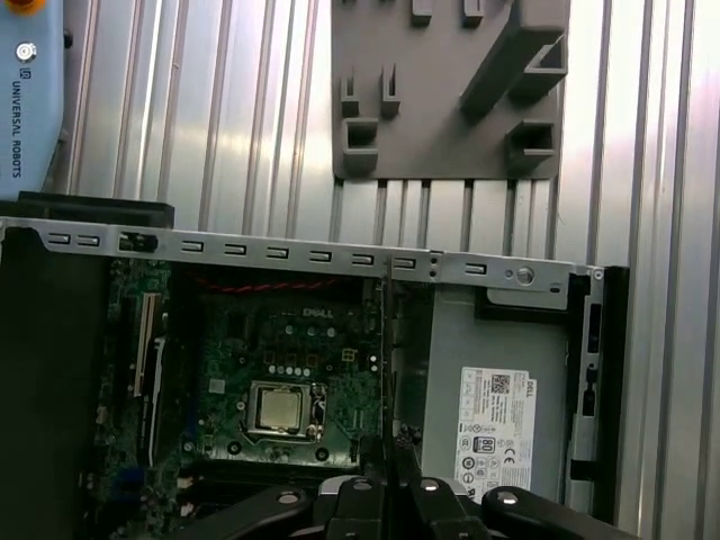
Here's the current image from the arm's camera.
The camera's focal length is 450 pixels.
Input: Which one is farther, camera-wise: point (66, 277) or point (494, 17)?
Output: point (494, 17)
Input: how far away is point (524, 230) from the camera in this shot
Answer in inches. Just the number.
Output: 16.1
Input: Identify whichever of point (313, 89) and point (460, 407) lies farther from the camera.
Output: point (313, 89)
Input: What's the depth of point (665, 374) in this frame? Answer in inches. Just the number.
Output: 16.0
